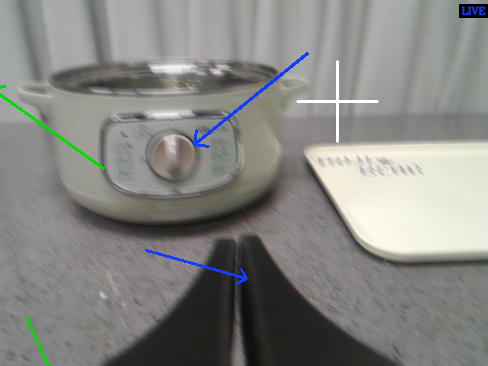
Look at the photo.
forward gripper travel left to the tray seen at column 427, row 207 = 0.248 m
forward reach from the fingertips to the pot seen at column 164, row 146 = 0.193 m
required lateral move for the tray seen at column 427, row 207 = right
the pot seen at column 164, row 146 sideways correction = left 0.055 m
